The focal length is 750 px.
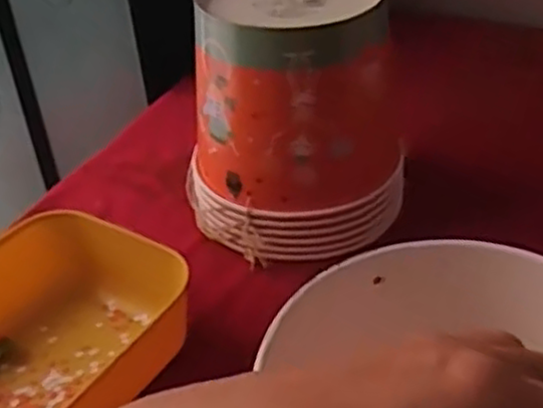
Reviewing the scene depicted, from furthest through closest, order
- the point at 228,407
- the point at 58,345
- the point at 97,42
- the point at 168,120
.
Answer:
1. the point at 97,42
2. the point at 168,120
3. the point at 58,345
4. the point at 228,407

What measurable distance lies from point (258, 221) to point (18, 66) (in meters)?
0.505

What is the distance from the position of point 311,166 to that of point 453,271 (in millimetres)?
186

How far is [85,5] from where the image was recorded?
801 mm

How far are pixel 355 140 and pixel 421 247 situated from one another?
7.15 inches

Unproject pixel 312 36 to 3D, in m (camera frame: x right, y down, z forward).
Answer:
(0.026, -0.106, 0.471)

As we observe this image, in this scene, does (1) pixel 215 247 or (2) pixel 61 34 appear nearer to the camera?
(1) pixel 215 247

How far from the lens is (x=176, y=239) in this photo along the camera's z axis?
578 millimetres

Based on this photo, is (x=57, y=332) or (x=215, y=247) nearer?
(x=57, y=332)

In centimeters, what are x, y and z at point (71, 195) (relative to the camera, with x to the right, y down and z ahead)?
(-16.7, -0.7, 63.2)

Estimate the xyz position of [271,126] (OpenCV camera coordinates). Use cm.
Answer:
(0.0, -5.2, 49.6)

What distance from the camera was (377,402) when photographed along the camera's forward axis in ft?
0.630

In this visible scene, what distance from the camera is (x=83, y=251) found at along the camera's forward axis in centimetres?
50.9

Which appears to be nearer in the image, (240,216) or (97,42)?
(240,216)

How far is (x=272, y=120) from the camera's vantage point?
0.493 m

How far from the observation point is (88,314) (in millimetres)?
510

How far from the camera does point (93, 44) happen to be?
81.5cm

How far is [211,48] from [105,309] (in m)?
0.193

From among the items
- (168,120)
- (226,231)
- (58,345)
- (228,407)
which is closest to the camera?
(228,407)

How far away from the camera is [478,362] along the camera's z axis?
0.659 ft

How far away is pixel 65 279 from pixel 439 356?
358 mm

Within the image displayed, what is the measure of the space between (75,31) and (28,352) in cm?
44.9

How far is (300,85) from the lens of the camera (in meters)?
0.484
